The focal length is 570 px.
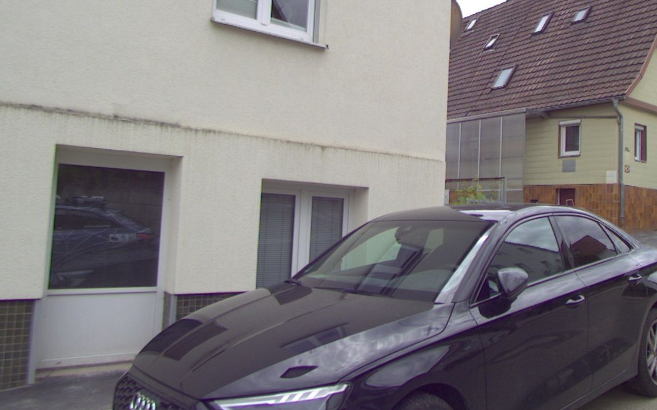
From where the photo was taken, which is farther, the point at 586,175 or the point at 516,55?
the point at 516,55

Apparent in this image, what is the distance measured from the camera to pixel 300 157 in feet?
18.7

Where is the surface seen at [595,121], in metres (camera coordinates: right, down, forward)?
(8.54, -2.57, 17.52)

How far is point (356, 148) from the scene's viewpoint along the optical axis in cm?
606

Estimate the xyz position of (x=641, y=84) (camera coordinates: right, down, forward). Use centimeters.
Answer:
(999, -369, 1729)

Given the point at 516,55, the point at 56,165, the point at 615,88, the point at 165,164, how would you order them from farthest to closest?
the point at 516,55
the point at 615,88
the point at 165,164
the point at 56,165

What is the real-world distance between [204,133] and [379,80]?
2124 mm

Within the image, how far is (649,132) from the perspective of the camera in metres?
17.8

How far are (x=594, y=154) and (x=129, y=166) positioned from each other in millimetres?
15993

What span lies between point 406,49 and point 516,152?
521 inches

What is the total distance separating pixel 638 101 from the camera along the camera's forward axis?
17.2 meters

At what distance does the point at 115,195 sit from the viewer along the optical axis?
17.0 ft

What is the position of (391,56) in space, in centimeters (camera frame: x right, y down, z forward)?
(72, -164, 634)

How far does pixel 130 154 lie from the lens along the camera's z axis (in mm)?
5271

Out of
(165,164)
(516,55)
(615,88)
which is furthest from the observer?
(516,55)

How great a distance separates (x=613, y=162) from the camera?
57.8ft

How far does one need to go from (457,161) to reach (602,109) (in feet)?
17.8

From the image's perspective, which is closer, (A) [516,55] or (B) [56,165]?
(B) [56,165]

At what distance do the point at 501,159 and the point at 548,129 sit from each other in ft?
6.40

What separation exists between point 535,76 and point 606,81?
3491 mm

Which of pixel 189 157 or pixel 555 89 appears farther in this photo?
pixel 555 89

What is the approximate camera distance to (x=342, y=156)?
5964 millimetres

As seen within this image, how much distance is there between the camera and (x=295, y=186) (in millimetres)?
5983
